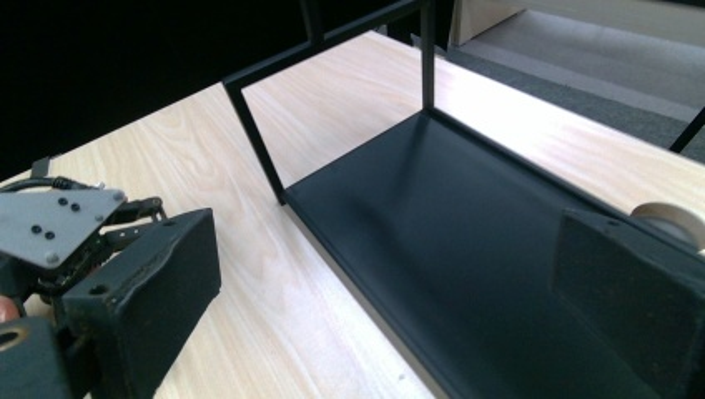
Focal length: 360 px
**Question:** What's the camera's distance to point 341,64?
**Answer:** 53.2 cm

**Question:** What's the camera's distance to point 424,320?
**Answer:** 24.0 cm

**Question:** What's the camera's distance to point 512,72?
**Answer:** 160.4 cm

